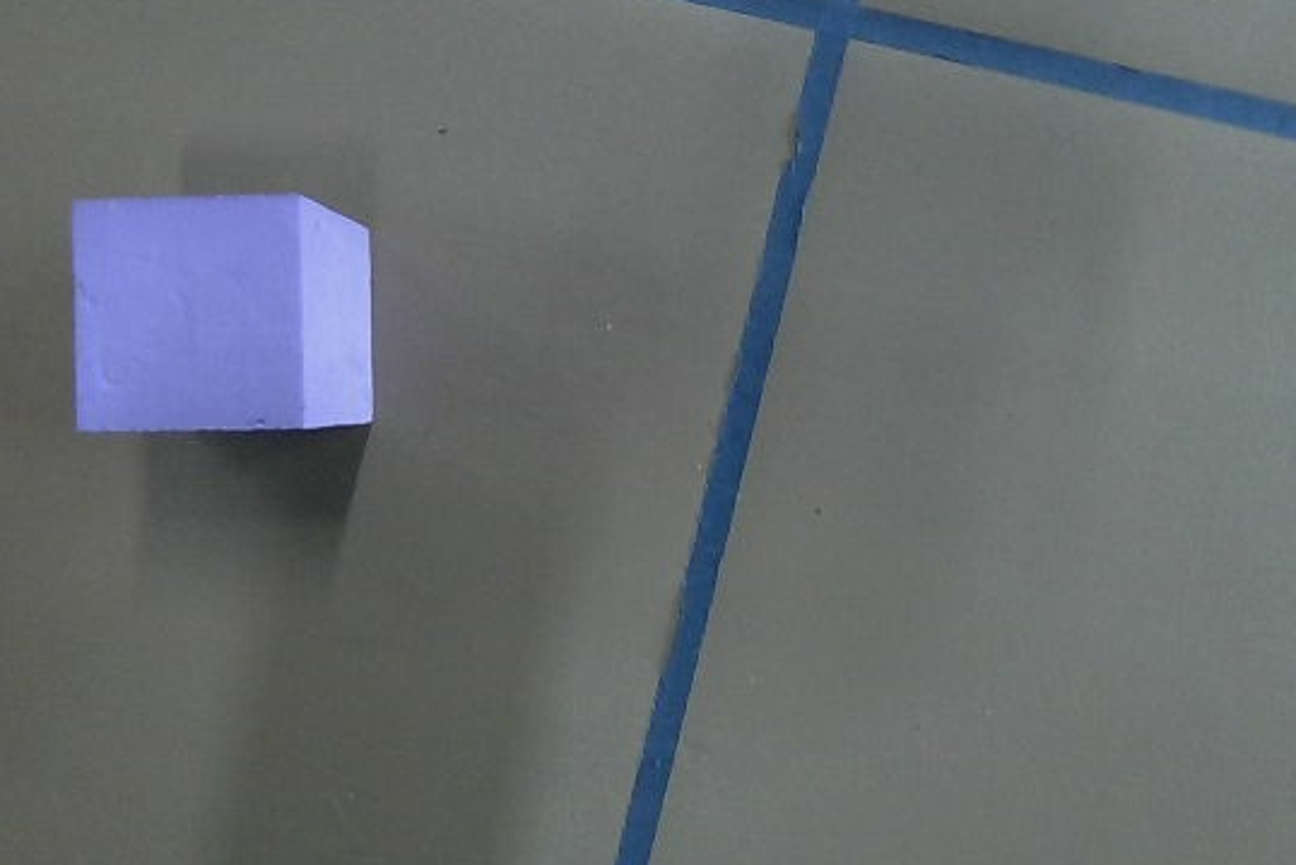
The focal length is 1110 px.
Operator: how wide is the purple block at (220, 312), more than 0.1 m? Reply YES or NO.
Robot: NO.
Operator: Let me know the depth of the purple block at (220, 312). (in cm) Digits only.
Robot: 28.3
